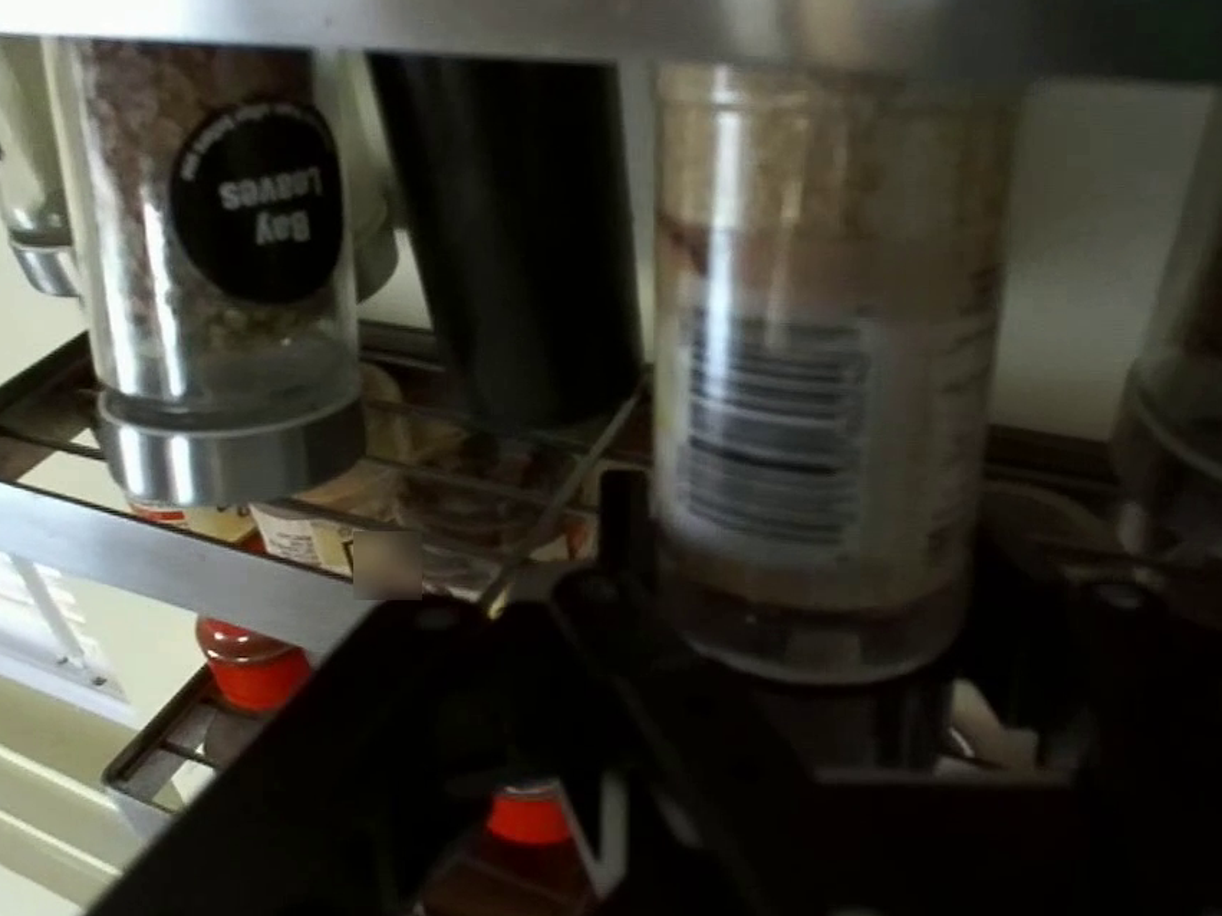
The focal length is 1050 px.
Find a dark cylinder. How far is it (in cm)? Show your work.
Pixel: (527, 256)
Edges: (412, 250), (631, 226)
Span in the image = sqrt((631 - 412)**2 + (250 - 226)**2) = 220 px
True span ~ 3.7 cm
Depth = focal length * true span / span in the image = 1050 * 3.7 / 220 = 17.7 cm
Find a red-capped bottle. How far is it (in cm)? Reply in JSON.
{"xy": [253, 656], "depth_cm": 31.8}
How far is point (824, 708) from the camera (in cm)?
13.1
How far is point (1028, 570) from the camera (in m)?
0.132
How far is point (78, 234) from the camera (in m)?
0.159
